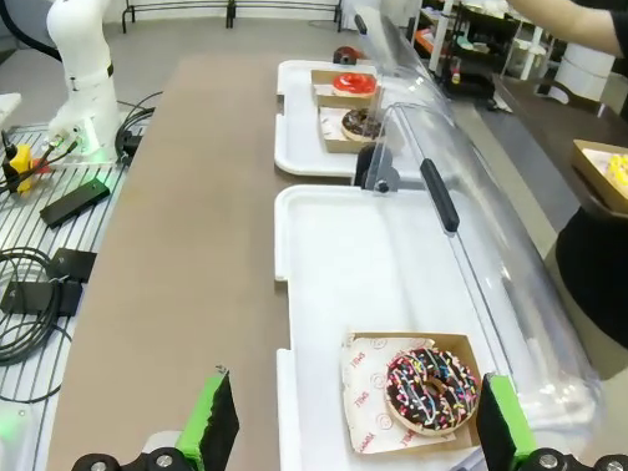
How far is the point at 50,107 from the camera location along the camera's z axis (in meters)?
2.654

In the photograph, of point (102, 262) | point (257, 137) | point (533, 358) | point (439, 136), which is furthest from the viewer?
point (257, 137)

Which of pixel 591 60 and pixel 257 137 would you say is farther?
pixel 591 60

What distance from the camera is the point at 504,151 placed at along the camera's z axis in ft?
8.723

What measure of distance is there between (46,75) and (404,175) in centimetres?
351.9

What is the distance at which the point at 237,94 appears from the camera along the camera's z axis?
913 millimetres

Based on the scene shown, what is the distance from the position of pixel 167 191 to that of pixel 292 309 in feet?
0.994

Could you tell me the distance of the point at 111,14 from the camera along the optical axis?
3.791 meters

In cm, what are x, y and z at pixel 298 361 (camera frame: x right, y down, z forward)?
(-1.7, 13.4, 46.4)

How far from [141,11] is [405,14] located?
8.711 ft

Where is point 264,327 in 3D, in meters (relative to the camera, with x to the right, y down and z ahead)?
(-0.056, 0.103, 0.500)

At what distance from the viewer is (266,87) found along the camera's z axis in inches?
37.03

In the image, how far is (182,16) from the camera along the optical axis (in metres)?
4.007

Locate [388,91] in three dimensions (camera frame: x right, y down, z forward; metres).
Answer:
(0.100, -0.199, 0.594)

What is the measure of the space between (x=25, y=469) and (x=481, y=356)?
611 mm

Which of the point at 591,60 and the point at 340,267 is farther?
the point at 591,60

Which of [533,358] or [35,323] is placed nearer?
[533,358]

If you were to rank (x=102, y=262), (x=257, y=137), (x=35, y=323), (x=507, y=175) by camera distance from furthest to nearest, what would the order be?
(x=507, y=175)
(x=257, y=137)
(x=35, y=323)
(x=102, y=262)

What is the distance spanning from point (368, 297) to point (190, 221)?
27.1 cm

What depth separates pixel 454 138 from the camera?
1.545ft

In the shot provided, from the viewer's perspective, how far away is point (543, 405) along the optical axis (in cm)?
27.2

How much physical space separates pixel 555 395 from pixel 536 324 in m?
0.056

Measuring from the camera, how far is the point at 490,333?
0.289m
